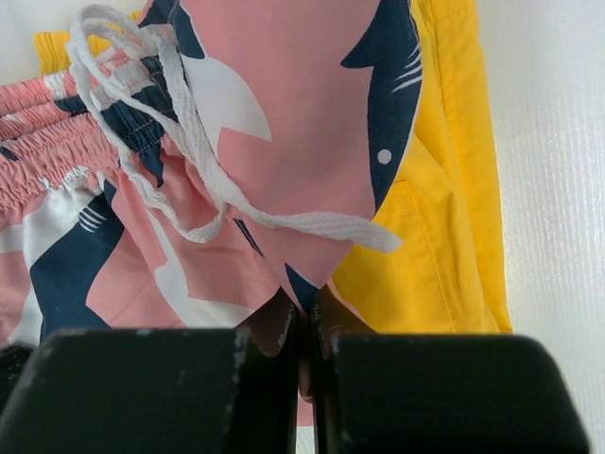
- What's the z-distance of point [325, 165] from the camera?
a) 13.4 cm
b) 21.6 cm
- a
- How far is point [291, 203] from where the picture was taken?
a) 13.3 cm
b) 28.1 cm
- a
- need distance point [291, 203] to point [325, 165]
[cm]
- 1.9 cm
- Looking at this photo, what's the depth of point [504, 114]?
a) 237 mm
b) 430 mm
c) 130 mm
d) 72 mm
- a
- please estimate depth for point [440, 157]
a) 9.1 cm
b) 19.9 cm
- b
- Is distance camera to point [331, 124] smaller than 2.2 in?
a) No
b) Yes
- a
